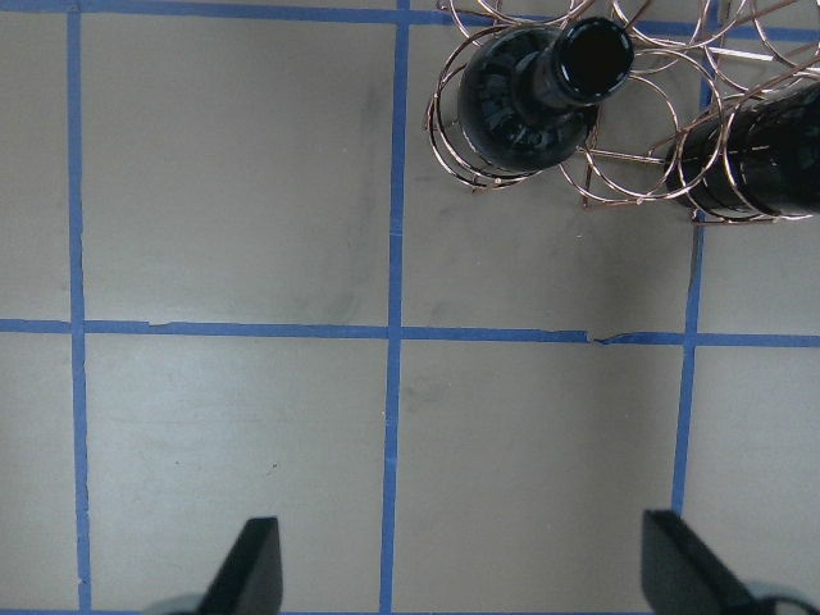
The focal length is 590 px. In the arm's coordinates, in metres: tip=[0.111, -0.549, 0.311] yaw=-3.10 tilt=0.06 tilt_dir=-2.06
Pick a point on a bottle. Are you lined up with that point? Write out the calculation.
Bottle: at (533, 86)
Spot straight below the gripper: (418, 364)
Gap right in the image ~ 0.041 m
Gap up in the image ~ 0.145 m
Image right, in the arm's axes = (cos(yaw), sin(yaw)) = (cos(-3.10), sin(-3.10)) = (-0.999, -0.042)
Image up, in the arm's axes = (-sin(yaw), cos(yaw)) = (0.042, -0.999)
Move = gap right * image right + gap up * image up = 0.041 * (-0.999, -0.042) + 0.145 * (0.042, -0.999) = (-0.035, -0.147) m
Target = tip + move = (0.111, -0.549) + (-0.035, -0.147) = (0.076, -0.696) m
Distance to move = sqrt((-0.035)**2 + (-0.147)**2) = 0.151 m
Lined up (within 0.02 m)? 0.151 >= 0.02, so no
